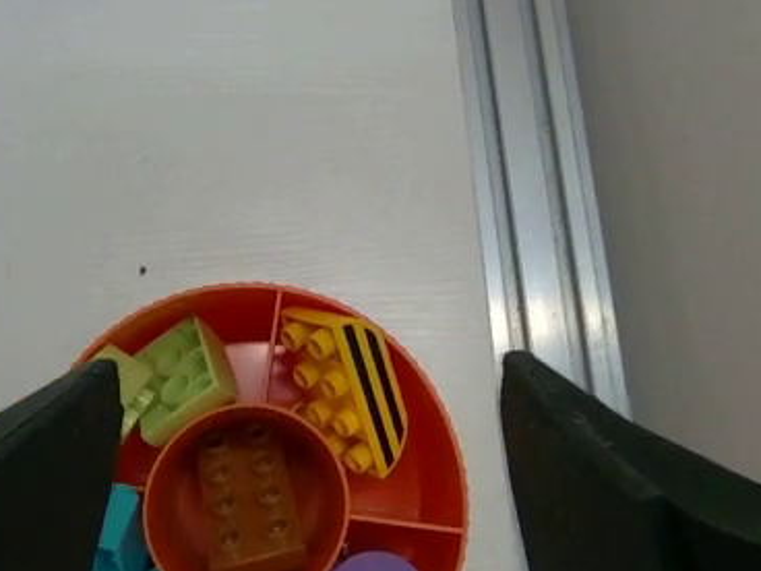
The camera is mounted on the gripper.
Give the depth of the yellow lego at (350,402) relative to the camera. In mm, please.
Looks like 277mm.
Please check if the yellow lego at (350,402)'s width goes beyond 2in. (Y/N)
N.
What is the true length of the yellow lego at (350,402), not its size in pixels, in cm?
5.4cm, roughly.
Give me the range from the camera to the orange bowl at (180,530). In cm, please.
About 25.2cm from the camera.
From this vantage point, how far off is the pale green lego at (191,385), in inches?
It's 10.8in away.
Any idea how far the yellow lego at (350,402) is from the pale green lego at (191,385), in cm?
About 5.4cm.
